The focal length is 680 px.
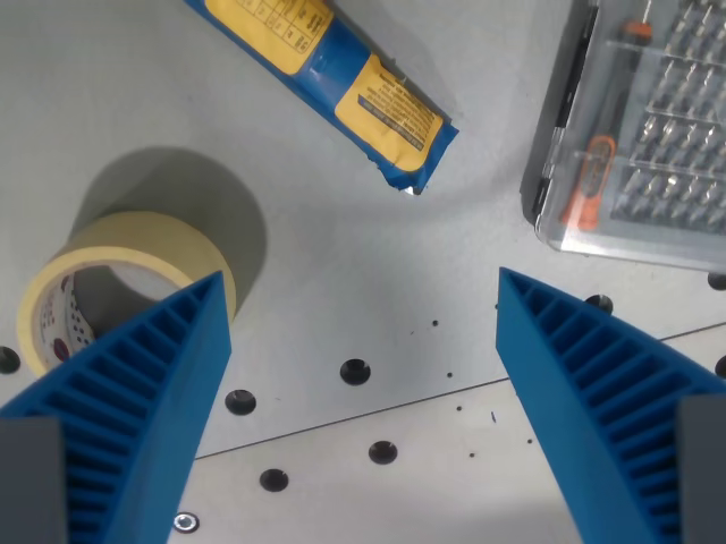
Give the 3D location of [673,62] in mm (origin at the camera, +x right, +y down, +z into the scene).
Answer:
(138, -98, 311)

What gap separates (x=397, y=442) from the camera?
16.33 inches

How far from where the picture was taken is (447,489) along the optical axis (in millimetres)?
431

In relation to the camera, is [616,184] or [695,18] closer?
[695,18]

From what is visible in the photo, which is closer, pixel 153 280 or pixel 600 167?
pixel 600 167

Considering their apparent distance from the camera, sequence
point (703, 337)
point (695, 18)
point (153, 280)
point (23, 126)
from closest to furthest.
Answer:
1. point (695, 18)
2. point (23, 126)
3. point (153, 280)
4. point (703, 337)

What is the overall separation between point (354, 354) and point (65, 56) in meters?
0.209

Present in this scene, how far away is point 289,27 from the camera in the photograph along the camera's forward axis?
0.289 metres

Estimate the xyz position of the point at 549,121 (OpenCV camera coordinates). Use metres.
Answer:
(0.090, -0.078, 0.339)

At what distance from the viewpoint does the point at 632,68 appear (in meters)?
0.313

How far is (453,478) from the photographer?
0.427 m

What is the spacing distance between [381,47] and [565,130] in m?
0.095

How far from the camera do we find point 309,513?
1.434 ft

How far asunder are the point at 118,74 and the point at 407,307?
186 mm

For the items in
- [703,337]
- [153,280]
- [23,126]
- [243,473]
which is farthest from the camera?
[243,473]

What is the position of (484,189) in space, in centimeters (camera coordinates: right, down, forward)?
(6.1, -4.6, 35.2)

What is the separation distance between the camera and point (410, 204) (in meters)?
0.354

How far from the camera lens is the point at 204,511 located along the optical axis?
0.435 m

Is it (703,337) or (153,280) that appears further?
(703,337)

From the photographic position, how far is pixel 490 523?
444 mm

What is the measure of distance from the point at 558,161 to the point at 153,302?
22.2 cm

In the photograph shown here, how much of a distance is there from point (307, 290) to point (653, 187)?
18.2 centimetres

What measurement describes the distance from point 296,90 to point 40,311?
6.19 inches
